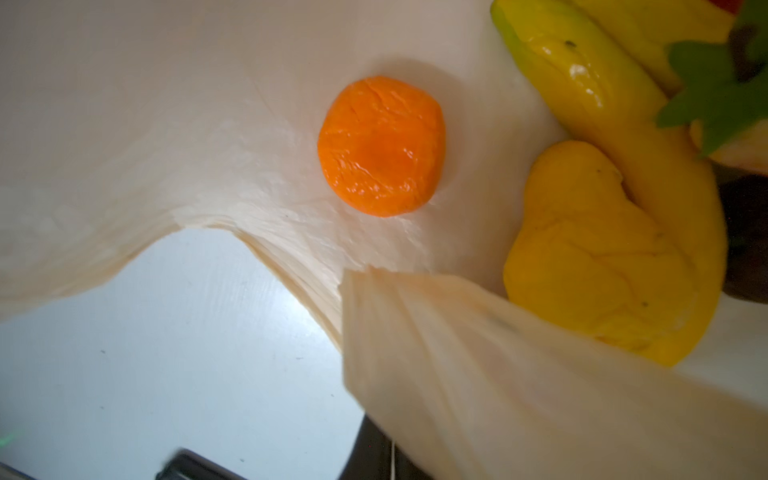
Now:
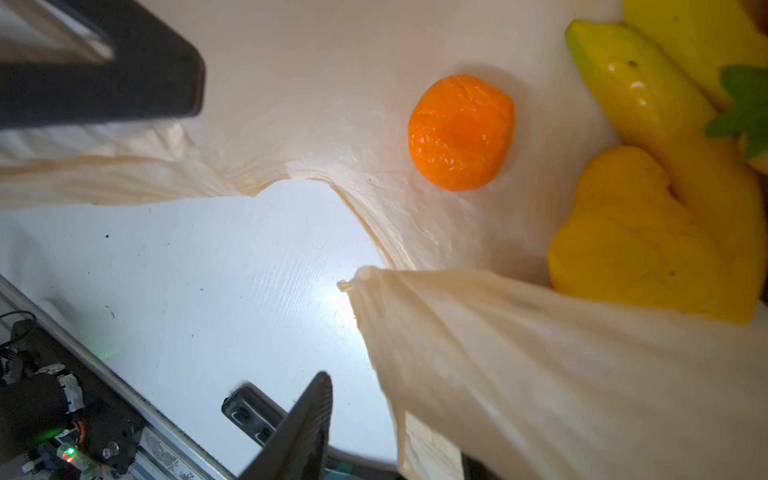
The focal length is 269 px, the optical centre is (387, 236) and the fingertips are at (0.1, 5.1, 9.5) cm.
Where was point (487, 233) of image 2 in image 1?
[435, 254]
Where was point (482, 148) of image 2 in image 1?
[410, 168]
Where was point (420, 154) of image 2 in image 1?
[337, 184]
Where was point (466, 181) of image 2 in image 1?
[399, 207]
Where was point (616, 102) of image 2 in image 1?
[555, 90]
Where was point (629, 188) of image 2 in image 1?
[581, 193]
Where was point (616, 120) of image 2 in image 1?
[557, 109]
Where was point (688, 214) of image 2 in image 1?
[650, 222]
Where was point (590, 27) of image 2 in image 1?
[517, 2]
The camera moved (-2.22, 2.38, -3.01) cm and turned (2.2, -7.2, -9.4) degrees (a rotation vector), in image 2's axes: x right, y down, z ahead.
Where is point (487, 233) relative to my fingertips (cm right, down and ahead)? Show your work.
In image 1: (435, 254)
Lens distortion: small
With the camera's turn undone = (435, 254) rotated by (-2.2, 7.2, 9.4) degrees = (466, 276)
Disparity in y = 276 − 233 = 43 px
Pixels from centre = 276 − 236 = 40 px
Depth = (focal length × move down − pixels from centre × move ahead) / disparity = (269 × 2.38 − 40 × (-3.01)) / 43 = (640.22 − (-120.4)) / 43 = 760.62 / 43 = 17.7 cm
Right of the camera = (x − centre x) × depth / focal length = (487 − 387) × 17.7 / 269 = 6.6 cm
Down from the camera = (y − centre y) × depth / focal length = (233 − 236) × 17.7 / 269 = -0.2 cm
From the fingertips = (right, down, depth) − fingertips = (6.6, -0.2, 17.7) − (0.1, 5.1, 9.5) = (6.5, -5.3, 8.2) cm
Between the fingers? no
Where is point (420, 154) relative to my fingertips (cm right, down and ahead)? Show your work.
In image 1: (337, 184)
Lens distortion: small
With the camera's turn undone = (337, 184) rotated by (-2.2, 7.2, 9.4) degrees = (380, 191)
Disparity in x = 380 − 420 = -40 px
Pixels from centre = 380 − 387 = -7 px
Depth = (focal length × move right − pixels from centre × move ahead) / disparity = (269 × (-2.22) − (-7) × (-3.01)) / (-40) = (-597.18 − 21.07) / (-40) = -618.25 / (-40) = 15.5 cm
Right of the camera ≈ 1.9 cm
Down from the camera ≈ -4.3 cm
From the fingertips = (right, down, depth) − fingertips = (1.9, -4.3, 15.5) − (0.1, 5.1, 9.5) = (1.8, -9.4, 6.0) cm
Between the fingers? no
